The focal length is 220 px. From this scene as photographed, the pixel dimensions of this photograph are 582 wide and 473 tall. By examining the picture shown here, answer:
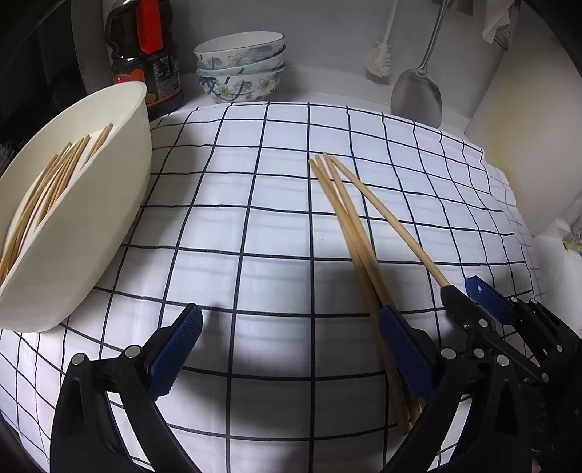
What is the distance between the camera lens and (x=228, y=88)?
0.683ft

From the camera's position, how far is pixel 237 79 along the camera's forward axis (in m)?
0.197

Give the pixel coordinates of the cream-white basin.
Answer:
[91, 226]

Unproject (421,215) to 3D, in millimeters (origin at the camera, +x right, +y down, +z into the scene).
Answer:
(121, -25, 181)

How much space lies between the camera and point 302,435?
9.0 cm

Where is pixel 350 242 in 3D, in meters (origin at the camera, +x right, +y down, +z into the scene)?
(0.042, 0.000, 0.156)

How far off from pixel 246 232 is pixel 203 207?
42 millimetres

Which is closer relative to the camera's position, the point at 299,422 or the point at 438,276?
the point at 299,422

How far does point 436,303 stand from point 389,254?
0.055 meters

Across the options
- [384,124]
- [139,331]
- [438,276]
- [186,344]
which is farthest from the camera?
[384,124]

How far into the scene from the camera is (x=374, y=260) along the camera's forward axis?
0.150 metres

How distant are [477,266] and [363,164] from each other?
15.5 cm

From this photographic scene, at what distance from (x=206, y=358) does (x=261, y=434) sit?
2.16 inches

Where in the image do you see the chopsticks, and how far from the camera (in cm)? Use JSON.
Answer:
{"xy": [349, 226], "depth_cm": 16.2}

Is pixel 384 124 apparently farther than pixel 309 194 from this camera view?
Yes

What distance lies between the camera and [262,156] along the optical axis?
198 mm

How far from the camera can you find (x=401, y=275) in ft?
0.487

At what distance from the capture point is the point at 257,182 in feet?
0.590

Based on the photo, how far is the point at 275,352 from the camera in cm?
11.7

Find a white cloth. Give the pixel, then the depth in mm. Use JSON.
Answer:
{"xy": [255, 226], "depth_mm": 158}
